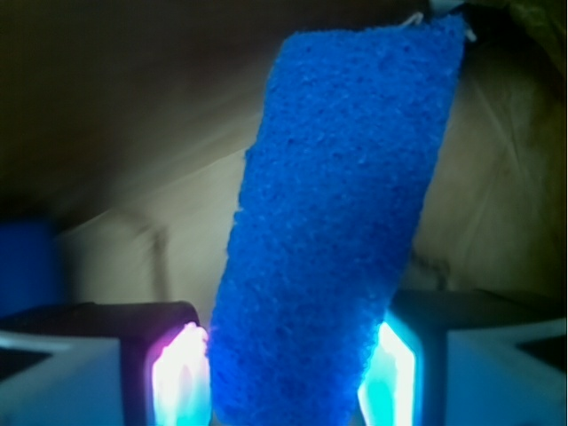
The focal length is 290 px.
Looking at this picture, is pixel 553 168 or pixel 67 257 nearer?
pixel 553 168

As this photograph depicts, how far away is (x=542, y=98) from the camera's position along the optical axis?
0.310 feet

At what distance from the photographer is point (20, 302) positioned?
0.108 m

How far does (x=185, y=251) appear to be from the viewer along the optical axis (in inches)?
4.87

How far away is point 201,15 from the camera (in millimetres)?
98

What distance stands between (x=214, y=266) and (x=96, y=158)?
0.229 ft

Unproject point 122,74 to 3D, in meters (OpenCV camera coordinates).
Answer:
(-0.055, -0.053, 0.105)

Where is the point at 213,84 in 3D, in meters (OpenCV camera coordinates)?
(-0.023, -0.054, 0.117)

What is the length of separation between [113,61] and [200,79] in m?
0.032

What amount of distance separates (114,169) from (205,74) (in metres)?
0.058

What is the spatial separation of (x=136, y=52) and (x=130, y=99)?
0.019m

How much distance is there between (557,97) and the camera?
0.301 feet

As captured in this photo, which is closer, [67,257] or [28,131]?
[28,131]

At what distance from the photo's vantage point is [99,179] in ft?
0.421

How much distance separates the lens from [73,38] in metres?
0.087

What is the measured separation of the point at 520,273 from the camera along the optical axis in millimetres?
102

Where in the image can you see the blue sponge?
(342, 222)
